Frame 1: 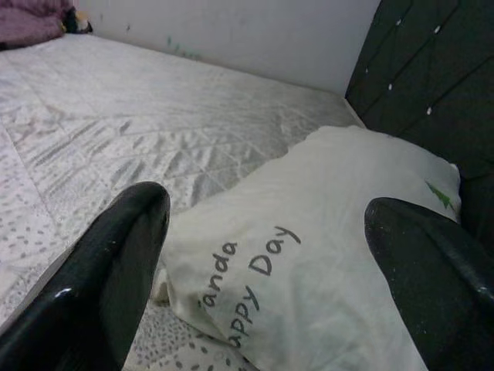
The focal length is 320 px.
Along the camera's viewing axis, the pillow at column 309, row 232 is 13.1 inches out.
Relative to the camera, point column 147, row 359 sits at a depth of 12.9 inches.
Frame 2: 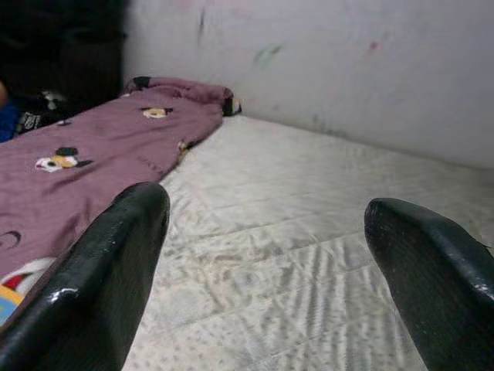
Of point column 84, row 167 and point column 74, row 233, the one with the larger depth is point column 84, row 167.
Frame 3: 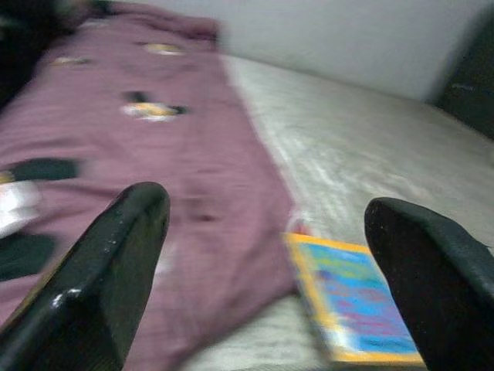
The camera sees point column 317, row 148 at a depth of 31.9 inches.
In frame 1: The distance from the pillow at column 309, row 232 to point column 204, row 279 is 4.7 inches.
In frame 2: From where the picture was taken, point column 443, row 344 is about 2.6 inches away.
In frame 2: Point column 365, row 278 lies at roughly 25.5 inches from the camera.
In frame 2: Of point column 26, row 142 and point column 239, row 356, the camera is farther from point column 26, row 142.
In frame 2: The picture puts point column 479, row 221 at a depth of 36.1 inches.
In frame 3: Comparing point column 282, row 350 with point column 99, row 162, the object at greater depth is point column 99, row 162.
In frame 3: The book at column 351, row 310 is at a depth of 15.0 inches.
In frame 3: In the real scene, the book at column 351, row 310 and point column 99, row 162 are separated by 15.9 inches, point to point.
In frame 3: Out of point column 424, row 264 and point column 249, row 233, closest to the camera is point column 424, row 264.
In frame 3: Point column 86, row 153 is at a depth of 19.0 inches.
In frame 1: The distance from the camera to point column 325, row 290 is 11.4 inches.
